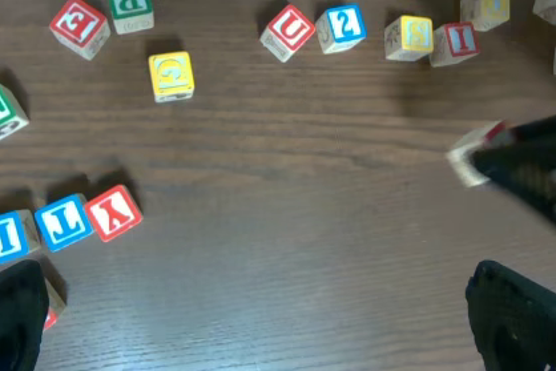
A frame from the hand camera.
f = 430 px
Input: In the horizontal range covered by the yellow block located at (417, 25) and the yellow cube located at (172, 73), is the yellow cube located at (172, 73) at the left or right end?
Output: Left.
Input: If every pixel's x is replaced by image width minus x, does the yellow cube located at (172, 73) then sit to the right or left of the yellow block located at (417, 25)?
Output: Right.
